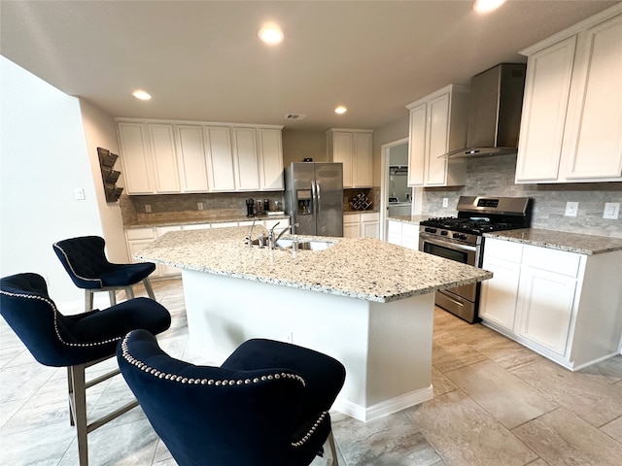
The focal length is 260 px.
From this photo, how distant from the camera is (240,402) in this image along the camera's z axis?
50 centimetres

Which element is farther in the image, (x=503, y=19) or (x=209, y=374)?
(x=503, y=19)

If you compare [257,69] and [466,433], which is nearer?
[466,433]

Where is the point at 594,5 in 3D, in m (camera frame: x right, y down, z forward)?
(1.75, -1.41, 1.61)

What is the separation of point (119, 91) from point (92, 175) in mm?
921

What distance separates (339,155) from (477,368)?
3.73m

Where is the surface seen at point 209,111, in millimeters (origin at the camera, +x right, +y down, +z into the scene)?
(-1344, -1614, 3459)

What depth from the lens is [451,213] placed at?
10.8 feet

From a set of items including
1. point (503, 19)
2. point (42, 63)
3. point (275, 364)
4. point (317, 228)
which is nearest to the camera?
point (275, 364)

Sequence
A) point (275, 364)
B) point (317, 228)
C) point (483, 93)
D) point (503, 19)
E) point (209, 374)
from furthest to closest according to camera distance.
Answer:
1. point (317, 228)
2. point (483, 93)
3. point (503, 19)
4. point (275, 364)
5. point (209, 374)

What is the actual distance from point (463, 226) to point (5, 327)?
4701 mm

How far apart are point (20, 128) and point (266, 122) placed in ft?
9.02

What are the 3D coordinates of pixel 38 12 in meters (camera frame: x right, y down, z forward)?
(-1.58, -1.28, 1.52)

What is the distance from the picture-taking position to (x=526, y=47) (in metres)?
2.08

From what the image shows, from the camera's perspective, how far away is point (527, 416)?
4.80 feet

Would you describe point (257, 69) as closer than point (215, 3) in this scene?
No

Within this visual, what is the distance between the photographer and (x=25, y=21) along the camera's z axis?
1.60 meters

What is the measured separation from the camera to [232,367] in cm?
106

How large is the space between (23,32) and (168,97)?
4.18ft

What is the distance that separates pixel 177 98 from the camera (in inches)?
117

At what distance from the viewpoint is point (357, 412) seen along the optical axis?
145 cm

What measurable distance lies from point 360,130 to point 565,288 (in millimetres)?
3779

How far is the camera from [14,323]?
1041 mm
